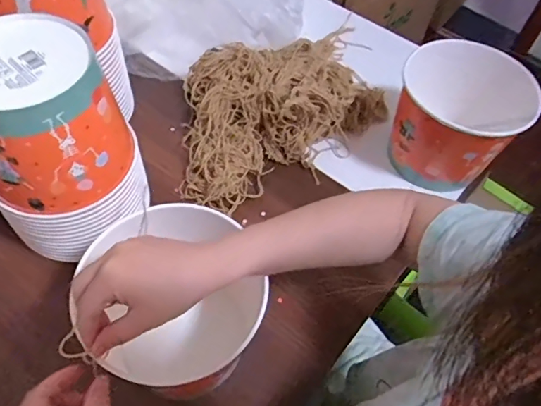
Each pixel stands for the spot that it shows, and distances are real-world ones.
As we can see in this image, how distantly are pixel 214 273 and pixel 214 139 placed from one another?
1.016 ft

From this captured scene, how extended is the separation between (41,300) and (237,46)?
42.9 cm

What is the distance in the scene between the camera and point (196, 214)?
43.7cm

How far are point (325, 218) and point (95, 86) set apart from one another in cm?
24.3

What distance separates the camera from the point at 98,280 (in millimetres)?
324

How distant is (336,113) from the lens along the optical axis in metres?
0.659

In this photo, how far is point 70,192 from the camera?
0.454 m

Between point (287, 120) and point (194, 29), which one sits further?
point (194, 29)

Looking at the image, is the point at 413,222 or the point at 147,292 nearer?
the point at 147,292

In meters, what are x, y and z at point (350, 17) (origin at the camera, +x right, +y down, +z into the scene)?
(0.156, -0.361, 0.907)

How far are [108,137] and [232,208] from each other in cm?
19.6

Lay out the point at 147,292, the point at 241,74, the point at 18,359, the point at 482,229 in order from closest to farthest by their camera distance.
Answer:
the point at 147,292 < the point at 482,229 < the point at 18,359 < the point at 241,74

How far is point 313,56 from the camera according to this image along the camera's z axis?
0.778 meters

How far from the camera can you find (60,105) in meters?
0.390

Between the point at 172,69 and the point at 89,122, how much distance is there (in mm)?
395

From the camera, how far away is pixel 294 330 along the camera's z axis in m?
0.525

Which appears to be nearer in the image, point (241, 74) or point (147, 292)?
point (147, 292)

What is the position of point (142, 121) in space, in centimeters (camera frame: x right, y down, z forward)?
(-19.4, -12.3, 69.5)

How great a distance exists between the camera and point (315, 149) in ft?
2.207

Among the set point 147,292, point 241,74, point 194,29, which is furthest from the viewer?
point 194,29

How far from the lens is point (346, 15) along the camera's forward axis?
905mm

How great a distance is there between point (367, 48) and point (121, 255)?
66.4 cm

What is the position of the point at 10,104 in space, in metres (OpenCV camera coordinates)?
(-0.213, -0.080, 0.373)
